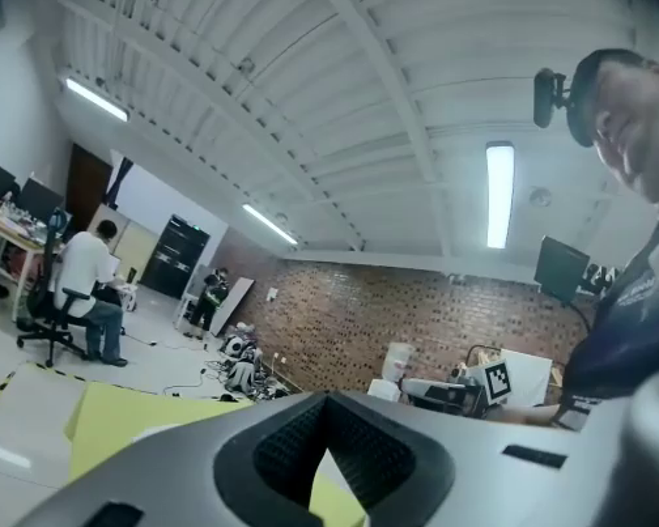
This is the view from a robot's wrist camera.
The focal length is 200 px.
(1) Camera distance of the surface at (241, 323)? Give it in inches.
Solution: 165.8 in or so.
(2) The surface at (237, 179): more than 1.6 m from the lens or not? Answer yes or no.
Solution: yes
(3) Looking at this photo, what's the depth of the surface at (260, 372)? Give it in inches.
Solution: It's roughly 113.4 in from the lens.
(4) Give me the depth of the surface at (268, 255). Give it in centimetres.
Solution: 542.3 cm or so.
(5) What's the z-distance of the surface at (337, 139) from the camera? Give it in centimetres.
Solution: That's 194.5 cm.
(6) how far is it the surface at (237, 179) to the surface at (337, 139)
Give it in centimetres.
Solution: The distance is about 208.4 cm.
